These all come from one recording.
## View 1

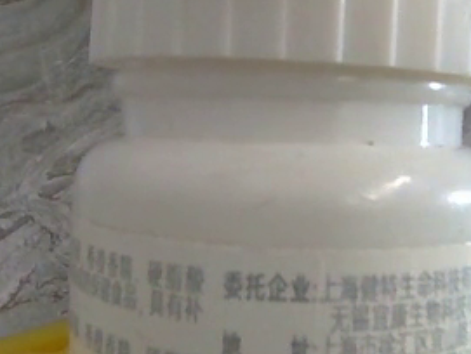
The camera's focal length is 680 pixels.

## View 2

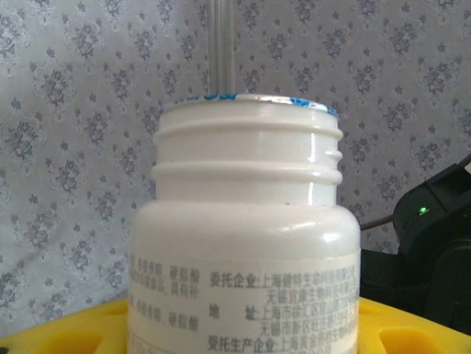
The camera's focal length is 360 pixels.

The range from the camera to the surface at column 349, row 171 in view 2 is 0.696m.
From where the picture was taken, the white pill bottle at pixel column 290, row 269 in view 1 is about 0.051m away.
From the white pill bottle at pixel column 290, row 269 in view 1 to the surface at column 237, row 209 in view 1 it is 0.006m.
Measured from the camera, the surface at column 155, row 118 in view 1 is 0.057m away.
